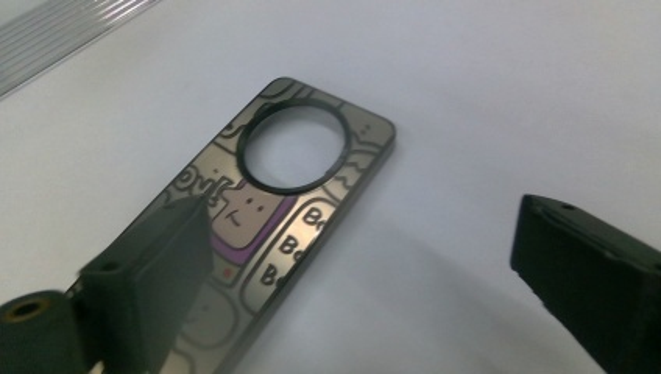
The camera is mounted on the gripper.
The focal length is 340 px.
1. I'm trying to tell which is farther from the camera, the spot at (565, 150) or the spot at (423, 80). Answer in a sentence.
The spot at (423, 80) is further away.
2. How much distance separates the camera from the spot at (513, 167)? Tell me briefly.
Maybe 14.9 cm.
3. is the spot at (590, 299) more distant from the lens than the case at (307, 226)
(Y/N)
N.
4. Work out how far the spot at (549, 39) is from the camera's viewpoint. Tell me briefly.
Approximately 18.1 cm.
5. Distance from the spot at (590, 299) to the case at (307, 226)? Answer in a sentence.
It comes to 9.7 cm.
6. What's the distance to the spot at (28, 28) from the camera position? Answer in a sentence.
The depth is 27.5 cm.
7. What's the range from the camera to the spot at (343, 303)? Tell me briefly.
About 13.4 cm.
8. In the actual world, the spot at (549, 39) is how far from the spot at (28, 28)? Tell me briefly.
About 37.8 cm, straight-line.
